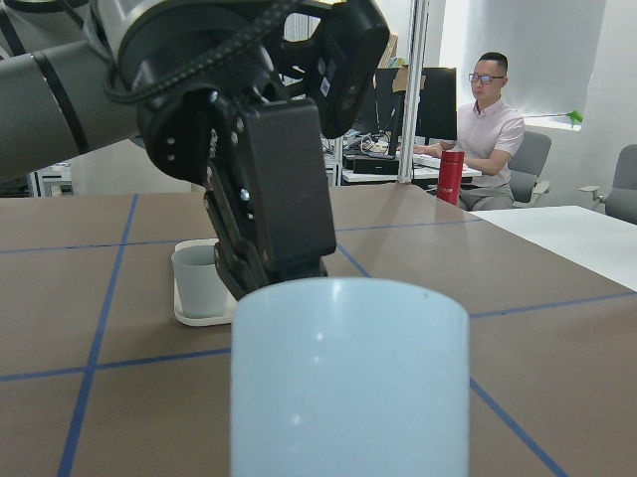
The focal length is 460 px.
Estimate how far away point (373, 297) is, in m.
0.14
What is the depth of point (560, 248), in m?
1.23
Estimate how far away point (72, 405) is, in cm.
44.8
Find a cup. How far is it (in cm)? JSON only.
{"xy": [350, 367], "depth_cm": 13.1}
